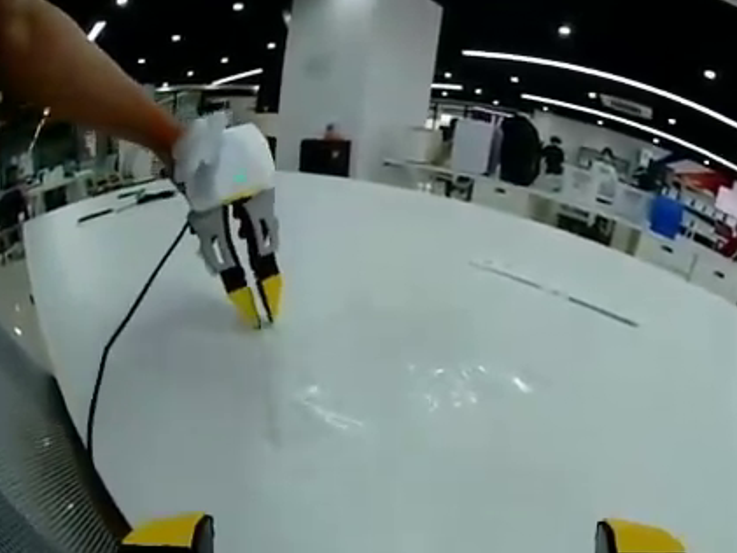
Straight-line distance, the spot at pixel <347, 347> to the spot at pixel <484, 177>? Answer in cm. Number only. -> 222.6
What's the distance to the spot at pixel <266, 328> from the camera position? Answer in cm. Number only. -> 37.0
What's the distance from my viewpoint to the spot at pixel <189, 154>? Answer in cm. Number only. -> 25.4
